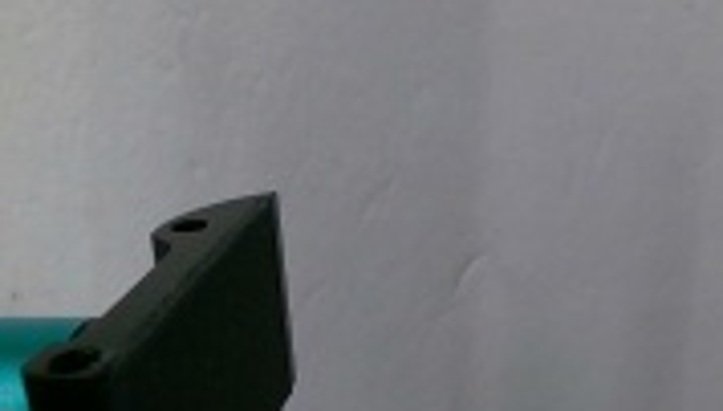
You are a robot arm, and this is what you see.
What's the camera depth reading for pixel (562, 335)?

17.7 centimetres or so.

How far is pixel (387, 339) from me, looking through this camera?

The depth is 18.6 centimetres.

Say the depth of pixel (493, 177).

About 17.8 centimetres from the camera.

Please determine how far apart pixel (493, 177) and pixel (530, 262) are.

Estimated: 1.9 centimetres.

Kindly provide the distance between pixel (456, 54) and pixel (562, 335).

6.1 centimetres or so.

